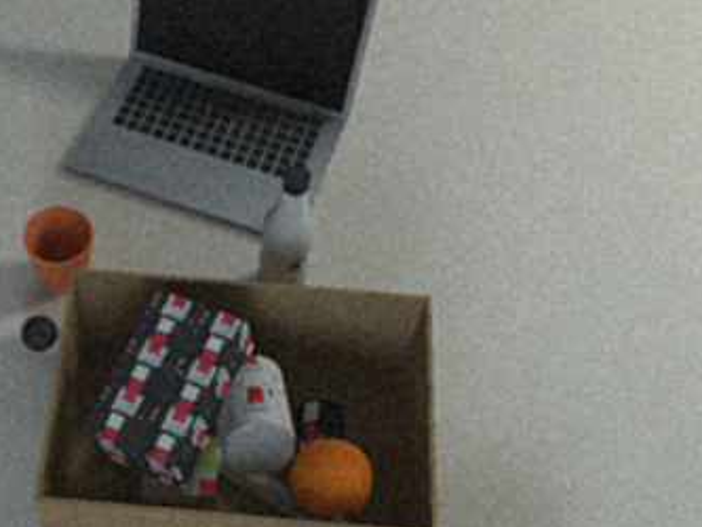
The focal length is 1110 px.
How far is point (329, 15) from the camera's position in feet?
4.61

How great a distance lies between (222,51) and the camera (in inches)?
58.16

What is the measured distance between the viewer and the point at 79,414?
123.7 cm

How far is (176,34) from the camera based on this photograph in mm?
1478

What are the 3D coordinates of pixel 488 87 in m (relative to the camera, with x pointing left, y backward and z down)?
(-0.185, -1.576, -0.243)

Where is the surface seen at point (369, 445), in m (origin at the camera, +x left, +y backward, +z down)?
(-0.020, -1.267, 0.206)

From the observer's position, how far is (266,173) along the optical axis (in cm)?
143.8

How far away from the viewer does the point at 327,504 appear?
107.5 centimetres

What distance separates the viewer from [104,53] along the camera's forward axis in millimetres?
1528

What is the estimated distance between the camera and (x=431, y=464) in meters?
1.09

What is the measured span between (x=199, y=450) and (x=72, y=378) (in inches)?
7.31

